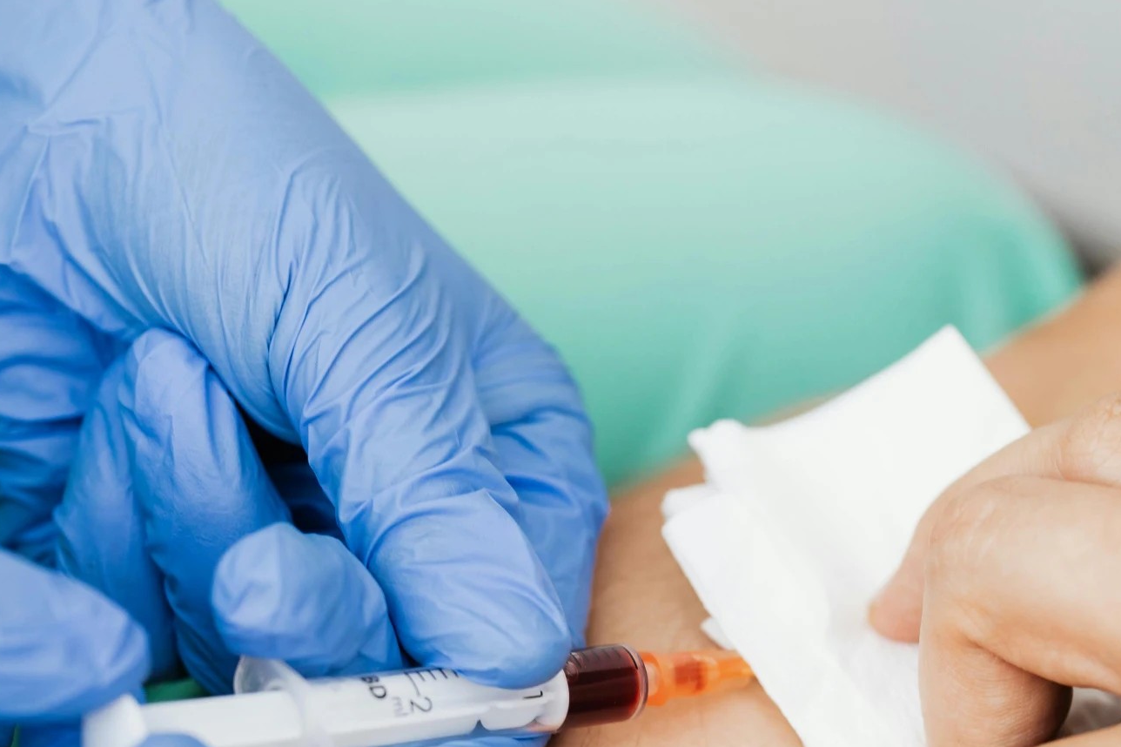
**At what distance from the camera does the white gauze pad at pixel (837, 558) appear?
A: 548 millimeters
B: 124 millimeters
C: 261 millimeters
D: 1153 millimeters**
C: 261 millimeters

